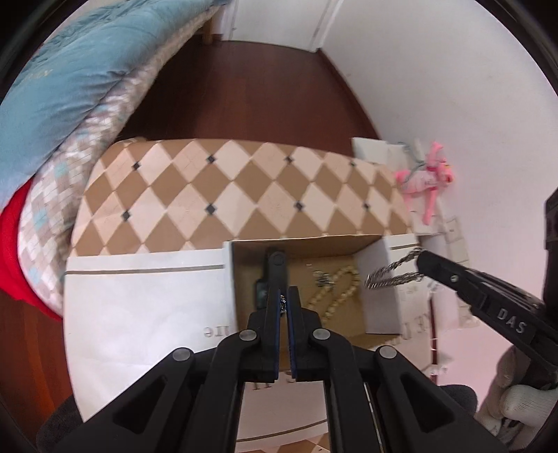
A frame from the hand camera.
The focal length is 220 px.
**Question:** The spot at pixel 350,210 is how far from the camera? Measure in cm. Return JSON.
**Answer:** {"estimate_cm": 32.4}

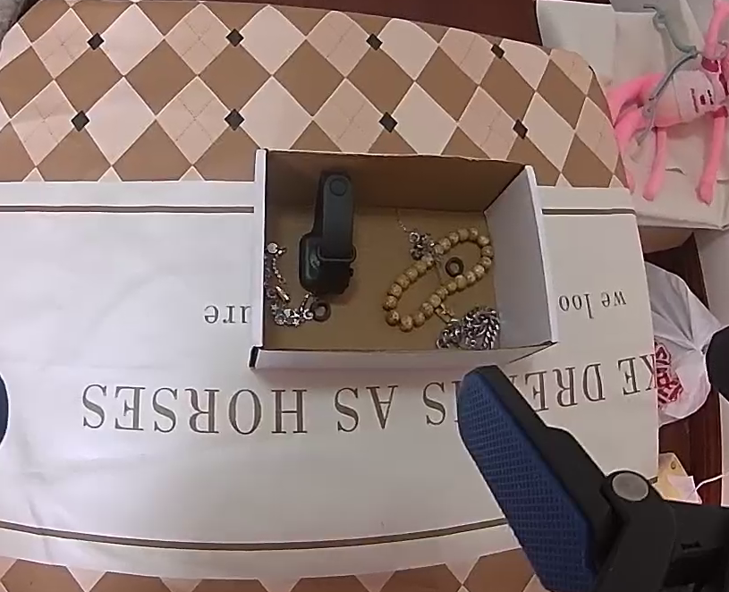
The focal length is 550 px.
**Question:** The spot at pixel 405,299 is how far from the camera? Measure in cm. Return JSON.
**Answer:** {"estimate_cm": 38.3}

